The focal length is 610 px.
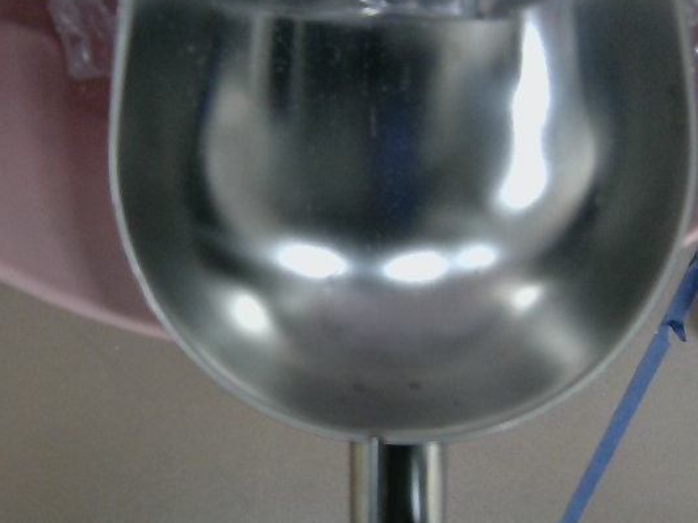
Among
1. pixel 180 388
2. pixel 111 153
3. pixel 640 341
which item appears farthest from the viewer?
pixel 640 341

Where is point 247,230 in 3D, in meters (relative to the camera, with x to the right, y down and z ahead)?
(-0.019, -0.006, 0.111)

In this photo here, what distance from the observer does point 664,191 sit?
4.18 inches

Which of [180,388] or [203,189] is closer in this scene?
[203,189]

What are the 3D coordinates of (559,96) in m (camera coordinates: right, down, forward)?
(0.039, -0.031, 0.114)

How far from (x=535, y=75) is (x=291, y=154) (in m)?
0.048

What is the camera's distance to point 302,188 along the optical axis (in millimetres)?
115

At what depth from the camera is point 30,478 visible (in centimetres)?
24.5

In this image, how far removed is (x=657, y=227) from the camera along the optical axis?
10.6 cm

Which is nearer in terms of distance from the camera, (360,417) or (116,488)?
(360,417)

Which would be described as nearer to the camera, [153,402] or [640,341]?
[153,402]

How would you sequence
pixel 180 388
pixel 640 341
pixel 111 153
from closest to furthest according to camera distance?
pixel 111 153 → pixel 180 388 → pixel 640 341

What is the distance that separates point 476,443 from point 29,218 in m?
0.218

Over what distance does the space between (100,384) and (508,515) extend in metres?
0.203

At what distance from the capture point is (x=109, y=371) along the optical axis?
22.6 cm

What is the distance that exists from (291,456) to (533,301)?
6.99 inches

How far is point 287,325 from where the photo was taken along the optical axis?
0.108 meters

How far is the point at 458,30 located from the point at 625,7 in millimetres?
29

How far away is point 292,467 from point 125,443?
0.231 feet

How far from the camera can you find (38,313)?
210mm

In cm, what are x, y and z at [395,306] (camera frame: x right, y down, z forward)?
(0.8, 0.8, 11.2)

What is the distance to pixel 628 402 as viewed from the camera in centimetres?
27.6

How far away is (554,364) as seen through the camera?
0.349 feet
